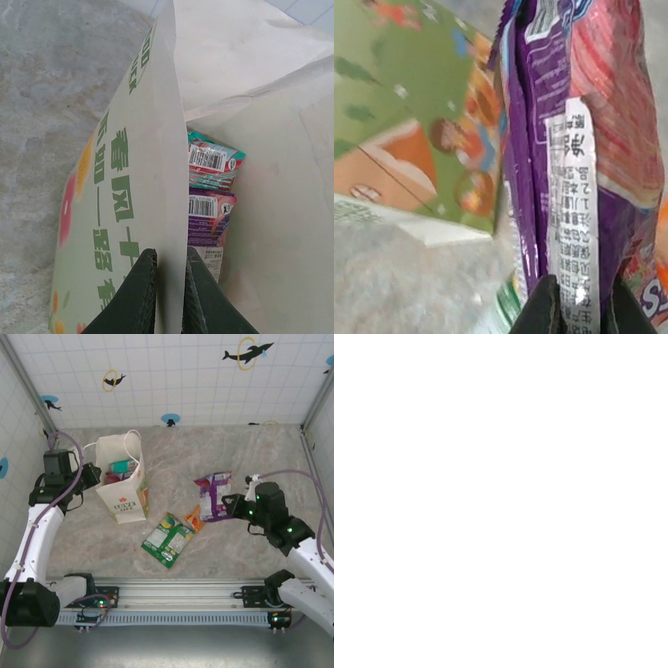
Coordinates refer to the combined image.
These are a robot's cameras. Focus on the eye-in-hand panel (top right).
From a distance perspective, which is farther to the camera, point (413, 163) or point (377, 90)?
point (413, 163)

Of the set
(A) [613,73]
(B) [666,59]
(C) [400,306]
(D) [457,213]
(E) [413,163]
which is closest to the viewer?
(A) [613,73]

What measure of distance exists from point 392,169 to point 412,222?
0.274 ft

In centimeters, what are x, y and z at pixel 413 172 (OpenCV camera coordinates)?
(-6.8, 0.3, 36.6)

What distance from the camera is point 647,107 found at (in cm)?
7.6

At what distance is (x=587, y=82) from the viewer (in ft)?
0.23

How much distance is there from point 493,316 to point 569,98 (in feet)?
1.04

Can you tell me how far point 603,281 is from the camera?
7.5cm

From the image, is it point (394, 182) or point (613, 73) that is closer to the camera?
point (613, 73)

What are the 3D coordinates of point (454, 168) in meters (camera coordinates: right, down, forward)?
(-0.038, 0.001, 0.384)

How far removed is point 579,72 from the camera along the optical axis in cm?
7.2

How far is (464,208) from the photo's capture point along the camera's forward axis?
0.40m

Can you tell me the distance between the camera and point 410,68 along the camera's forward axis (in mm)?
359

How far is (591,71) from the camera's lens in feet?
0.23

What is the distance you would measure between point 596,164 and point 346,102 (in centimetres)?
28.7

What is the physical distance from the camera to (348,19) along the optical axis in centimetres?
32.9

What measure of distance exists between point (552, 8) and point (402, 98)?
276 mm
